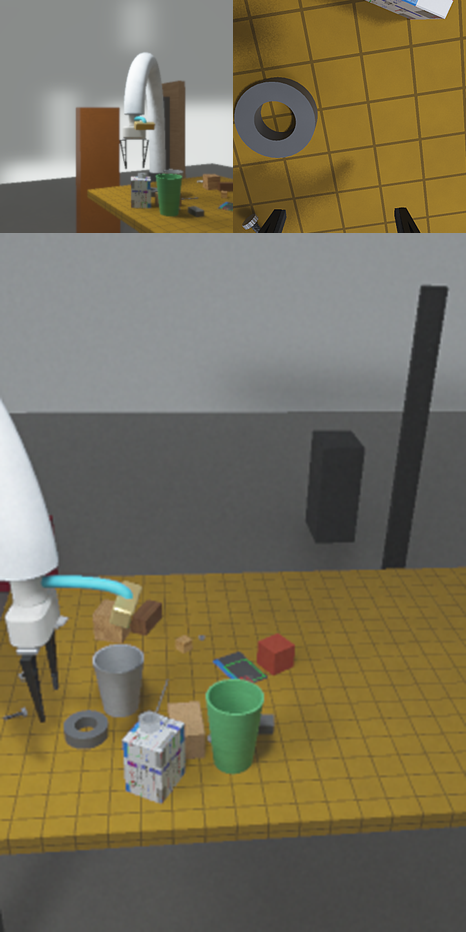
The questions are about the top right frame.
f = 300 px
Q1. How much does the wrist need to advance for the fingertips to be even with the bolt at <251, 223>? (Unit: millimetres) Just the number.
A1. 75

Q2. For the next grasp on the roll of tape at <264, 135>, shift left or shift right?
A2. left

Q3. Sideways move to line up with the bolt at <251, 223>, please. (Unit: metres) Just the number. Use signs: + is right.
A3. -0.082

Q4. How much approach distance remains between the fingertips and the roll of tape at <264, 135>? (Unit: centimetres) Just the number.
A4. 7.7

